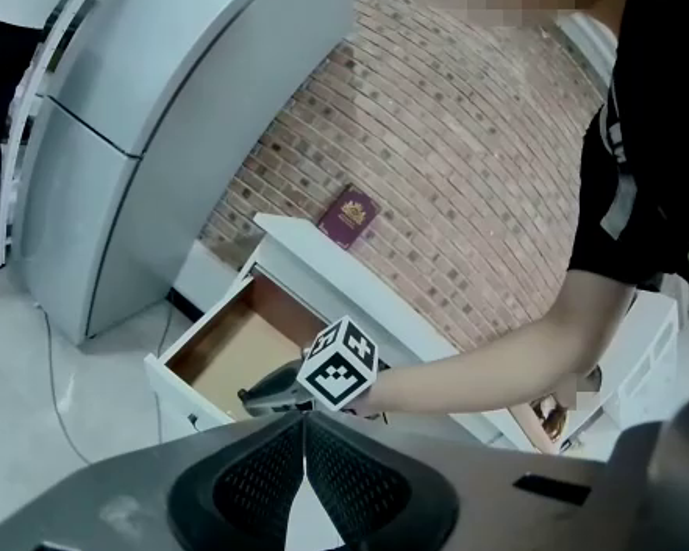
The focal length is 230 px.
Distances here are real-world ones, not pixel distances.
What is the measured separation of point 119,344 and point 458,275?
4.690 feet

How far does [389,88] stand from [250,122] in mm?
583

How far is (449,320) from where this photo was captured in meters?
1.089

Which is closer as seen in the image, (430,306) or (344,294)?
(344,294)

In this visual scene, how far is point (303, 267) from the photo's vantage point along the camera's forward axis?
0.442m

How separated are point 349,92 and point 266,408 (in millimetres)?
1110

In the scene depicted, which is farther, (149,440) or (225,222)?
(225,222)

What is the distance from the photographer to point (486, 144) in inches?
36.12

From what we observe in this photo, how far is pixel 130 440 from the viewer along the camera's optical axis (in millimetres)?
426

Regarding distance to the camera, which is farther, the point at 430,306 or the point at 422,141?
the point at 430,306

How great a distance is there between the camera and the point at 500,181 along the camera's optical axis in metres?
0.953

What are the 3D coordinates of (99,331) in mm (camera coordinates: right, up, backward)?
(-863, -185, -553)

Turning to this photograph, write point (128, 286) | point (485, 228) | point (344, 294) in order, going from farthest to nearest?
point (485, 228) → point (128, 286) → point (344, 294)

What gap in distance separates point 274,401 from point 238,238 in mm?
870

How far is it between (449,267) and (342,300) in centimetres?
75.4

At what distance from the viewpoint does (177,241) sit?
0.776 meters

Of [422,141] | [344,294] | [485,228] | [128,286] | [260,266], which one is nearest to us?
[344,294]

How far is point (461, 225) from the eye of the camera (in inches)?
39.09

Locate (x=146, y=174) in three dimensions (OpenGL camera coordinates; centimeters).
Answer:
(-46.4, 26.3, -43.1)

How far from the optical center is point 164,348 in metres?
0.770

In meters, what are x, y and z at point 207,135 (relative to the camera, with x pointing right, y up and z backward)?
(-0.368, 0.411, -0.552)

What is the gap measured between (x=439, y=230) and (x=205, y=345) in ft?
3.149

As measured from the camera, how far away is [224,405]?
0.371 m
